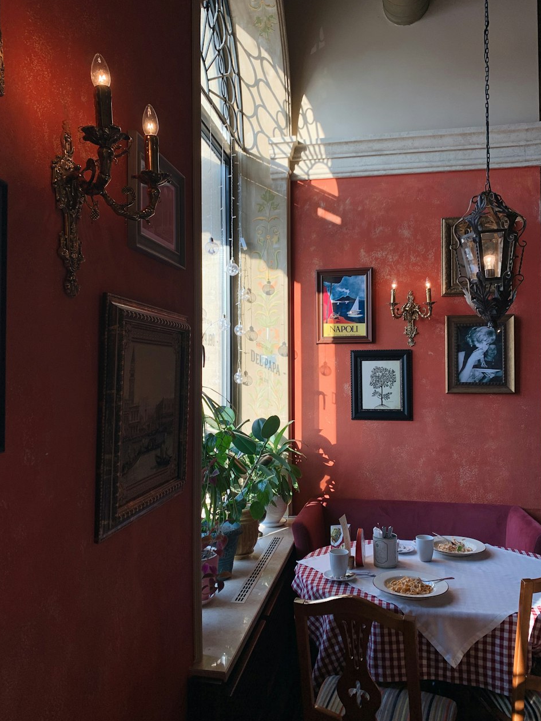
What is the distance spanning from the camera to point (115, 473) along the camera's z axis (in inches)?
52.2

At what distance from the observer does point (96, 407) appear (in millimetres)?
1283

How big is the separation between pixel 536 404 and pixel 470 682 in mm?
1898

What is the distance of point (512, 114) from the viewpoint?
11.7ft

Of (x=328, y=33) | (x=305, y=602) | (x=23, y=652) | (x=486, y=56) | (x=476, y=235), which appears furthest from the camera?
(x=328, y=33)

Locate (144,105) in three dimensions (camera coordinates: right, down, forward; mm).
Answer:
(-357, -721, 1579)

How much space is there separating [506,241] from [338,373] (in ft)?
5.22

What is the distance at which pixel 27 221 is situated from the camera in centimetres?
102

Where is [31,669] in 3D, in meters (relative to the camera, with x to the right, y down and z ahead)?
(-0.44, 0.57, 1.04)

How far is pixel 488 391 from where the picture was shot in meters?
3.55

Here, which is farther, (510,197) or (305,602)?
(510,197)

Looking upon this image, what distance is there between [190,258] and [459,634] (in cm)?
171

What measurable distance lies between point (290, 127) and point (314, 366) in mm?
1668

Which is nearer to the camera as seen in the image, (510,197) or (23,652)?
(23,652)

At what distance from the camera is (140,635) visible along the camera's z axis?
150 cm

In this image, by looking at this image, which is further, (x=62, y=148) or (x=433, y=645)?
(x=433, y=645)

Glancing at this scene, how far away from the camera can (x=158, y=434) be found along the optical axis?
158 cm

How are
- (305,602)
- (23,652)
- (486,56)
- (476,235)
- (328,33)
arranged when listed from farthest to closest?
(328,33)
(486,56)
(476,235)
(305,602)
(23,652)

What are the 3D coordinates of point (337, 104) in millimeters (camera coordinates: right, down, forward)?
(457, -1752, 3821)

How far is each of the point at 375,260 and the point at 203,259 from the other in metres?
1.18

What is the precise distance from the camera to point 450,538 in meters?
2.97

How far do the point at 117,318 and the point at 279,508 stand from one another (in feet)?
8.29

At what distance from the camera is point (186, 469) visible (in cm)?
185
